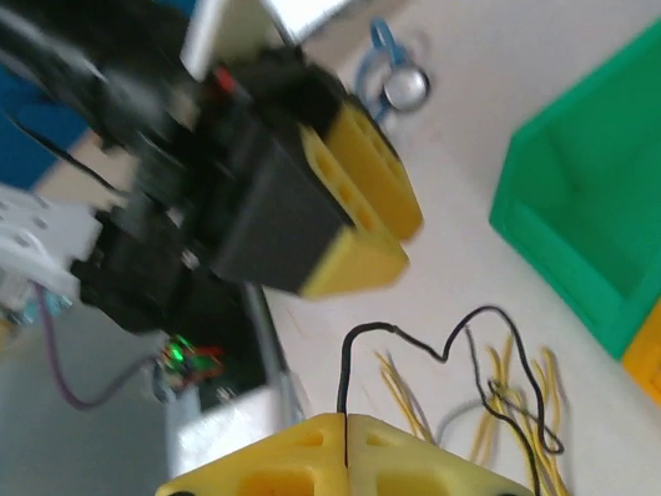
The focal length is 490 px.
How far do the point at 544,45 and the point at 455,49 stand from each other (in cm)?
9.3

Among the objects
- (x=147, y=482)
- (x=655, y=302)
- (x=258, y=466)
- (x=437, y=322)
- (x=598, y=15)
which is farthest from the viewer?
(x=147, y=482)

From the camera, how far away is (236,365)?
42.5 cm

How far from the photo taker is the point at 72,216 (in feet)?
1.219

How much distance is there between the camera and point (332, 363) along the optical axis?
37.4cm

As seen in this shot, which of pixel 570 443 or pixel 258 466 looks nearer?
pixel 258 466

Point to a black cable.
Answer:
[344, 370]

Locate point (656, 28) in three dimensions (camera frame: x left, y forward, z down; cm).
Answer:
(-17.4, 25.9, -11.7)

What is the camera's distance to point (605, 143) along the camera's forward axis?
11.68 inches

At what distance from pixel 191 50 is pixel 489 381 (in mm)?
242

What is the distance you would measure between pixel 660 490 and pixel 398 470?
222 mm

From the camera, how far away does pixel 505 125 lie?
0.392 metres

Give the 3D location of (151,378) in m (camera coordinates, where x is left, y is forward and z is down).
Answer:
(0.185, 0.505, 0.135)

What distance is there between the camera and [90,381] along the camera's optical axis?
22.75 inches

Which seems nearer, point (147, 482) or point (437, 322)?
point (437, 322)

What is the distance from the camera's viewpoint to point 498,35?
0.453 meters

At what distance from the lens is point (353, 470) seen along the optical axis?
6.8 centimetres

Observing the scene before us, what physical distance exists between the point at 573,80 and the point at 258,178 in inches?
12.46
